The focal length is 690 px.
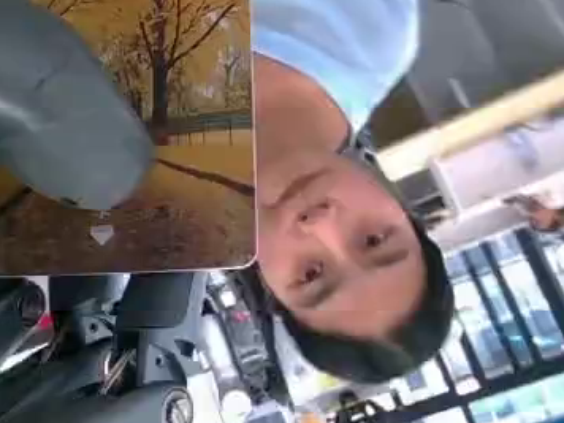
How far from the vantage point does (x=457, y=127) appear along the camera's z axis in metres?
2.544

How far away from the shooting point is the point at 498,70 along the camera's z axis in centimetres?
279.5

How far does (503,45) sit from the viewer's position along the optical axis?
107.90 inches

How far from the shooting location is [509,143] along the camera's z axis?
2.756 meters

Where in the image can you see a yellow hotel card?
[130, 72]

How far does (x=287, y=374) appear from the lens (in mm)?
1819

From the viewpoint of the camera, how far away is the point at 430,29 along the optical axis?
2.880 metres

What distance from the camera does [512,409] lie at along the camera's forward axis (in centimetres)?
549.5
